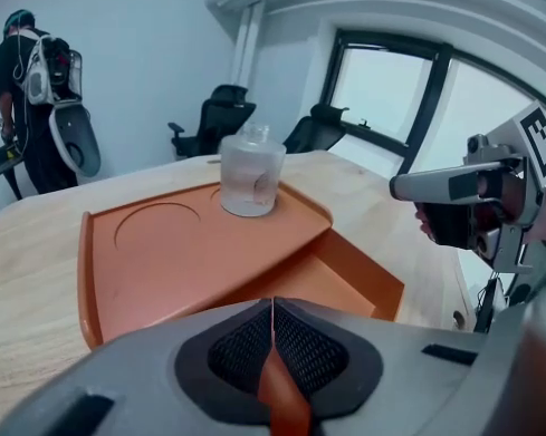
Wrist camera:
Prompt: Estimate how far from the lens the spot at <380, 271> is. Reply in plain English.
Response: Its depth is about 174 mm.

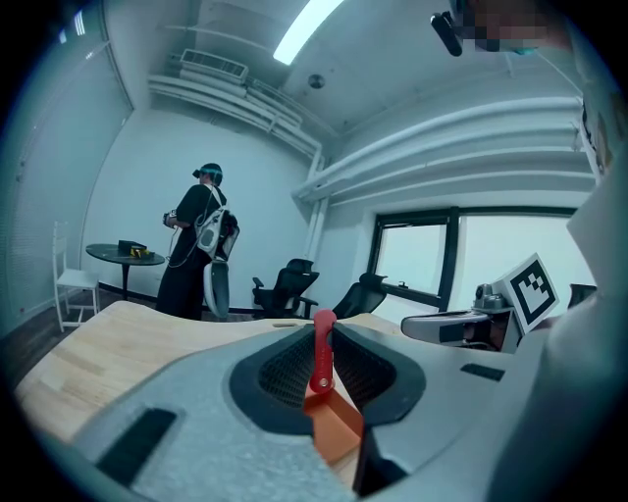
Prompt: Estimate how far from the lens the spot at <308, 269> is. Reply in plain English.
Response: Its depth is about 1582 mm.

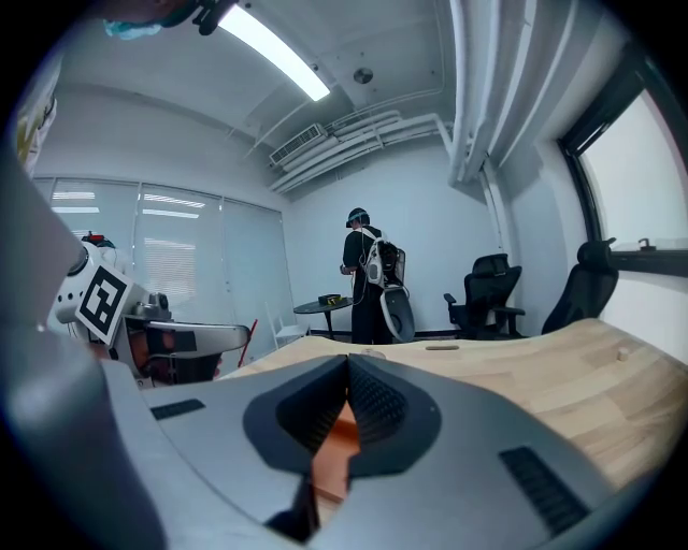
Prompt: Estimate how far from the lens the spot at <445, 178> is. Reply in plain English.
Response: Its depth is about 1723 mm.

